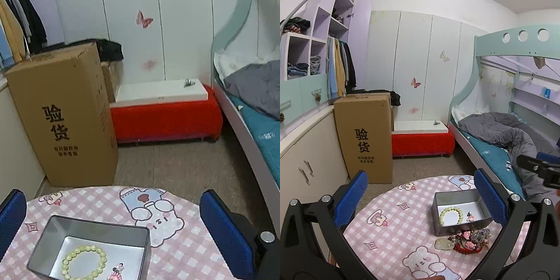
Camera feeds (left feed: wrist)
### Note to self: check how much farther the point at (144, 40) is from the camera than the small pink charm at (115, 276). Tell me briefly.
Looks like 122.0 cm.

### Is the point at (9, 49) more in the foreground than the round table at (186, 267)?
nope

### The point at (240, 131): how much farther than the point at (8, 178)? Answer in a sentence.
That's about 15.7 cm.

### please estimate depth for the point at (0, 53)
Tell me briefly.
Around 95.8 cm.

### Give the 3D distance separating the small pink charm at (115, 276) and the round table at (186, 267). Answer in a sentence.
They're about 10.1 cm apart.

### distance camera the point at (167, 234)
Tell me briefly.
About 31.2 cm.

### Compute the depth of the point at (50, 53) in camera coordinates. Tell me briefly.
Maybe 108.7 cm.

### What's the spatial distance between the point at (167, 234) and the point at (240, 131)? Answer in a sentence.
I'd say 97.7 cm.

